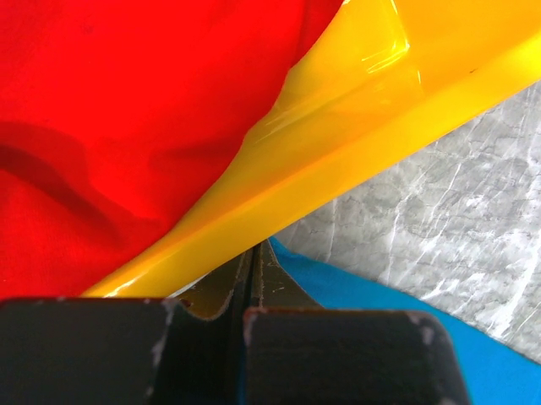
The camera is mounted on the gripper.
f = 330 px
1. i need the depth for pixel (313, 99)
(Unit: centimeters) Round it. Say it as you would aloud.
Fourteen centimetres
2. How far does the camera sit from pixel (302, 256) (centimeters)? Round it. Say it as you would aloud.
Sixteen centimetres
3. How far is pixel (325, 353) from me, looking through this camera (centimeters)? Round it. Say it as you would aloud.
Three centimetres
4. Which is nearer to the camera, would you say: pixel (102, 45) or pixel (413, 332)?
Pixel (413, 332)
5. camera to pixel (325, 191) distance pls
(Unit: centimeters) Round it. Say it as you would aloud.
Nine centimetres
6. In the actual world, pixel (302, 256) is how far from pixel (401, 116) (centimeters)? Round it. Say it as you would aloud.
Nine centimetres
